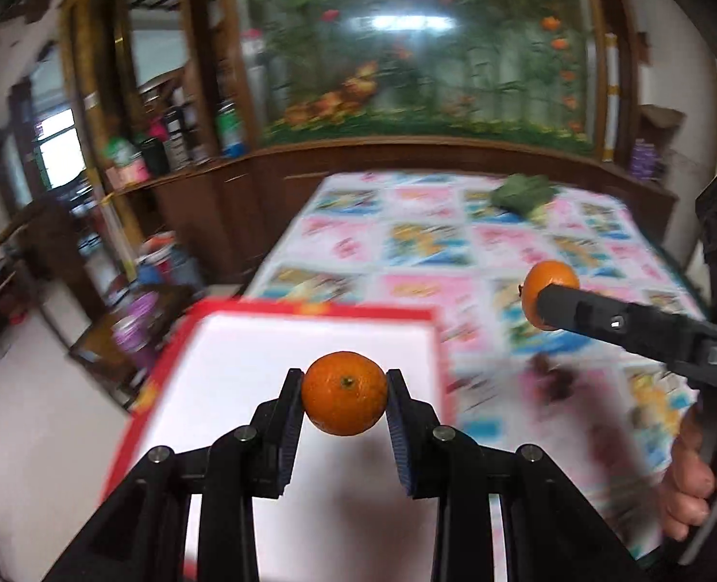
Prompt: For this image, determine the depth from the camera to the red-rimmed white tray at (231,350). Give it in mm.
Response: 284 mm

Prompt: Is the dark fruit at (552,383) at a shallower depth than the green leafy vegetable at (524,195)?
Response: yes

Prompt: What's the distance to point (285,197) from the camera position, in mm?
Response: 1458 mm

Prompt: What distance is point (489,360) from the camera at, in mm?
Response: 271 mm

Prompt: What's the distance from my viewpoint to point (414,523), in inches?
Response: 6.2 in

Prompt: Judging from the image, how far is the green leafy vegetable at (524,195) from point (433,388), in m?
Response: 0.425 m

